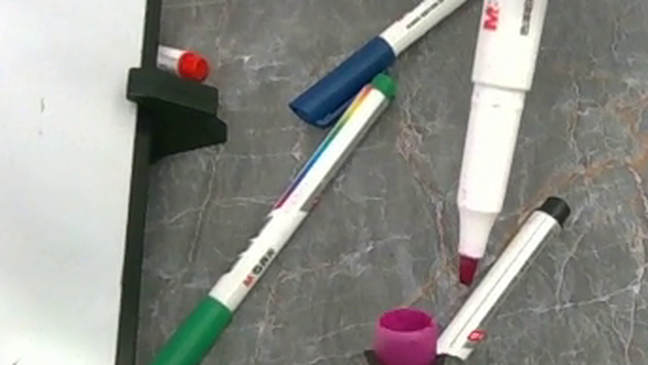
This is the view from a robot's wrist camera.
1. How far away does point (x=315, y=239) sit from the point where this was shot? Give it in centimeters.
Close to 27.7 centimeters.
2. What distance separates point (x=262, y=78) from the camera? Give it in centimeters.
Its depth is about 32.7 centimeters.
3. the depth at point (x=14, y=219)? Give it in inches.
Point (x=14, y=219) sits about 10.0 inches away.
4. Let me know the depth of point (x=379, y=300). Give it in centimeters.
About 25.7 centimeters from the camera.
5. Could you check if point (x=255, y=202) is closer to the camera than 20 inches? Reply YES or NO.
YES
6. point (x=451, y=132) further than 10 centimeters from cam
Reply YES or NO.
YES
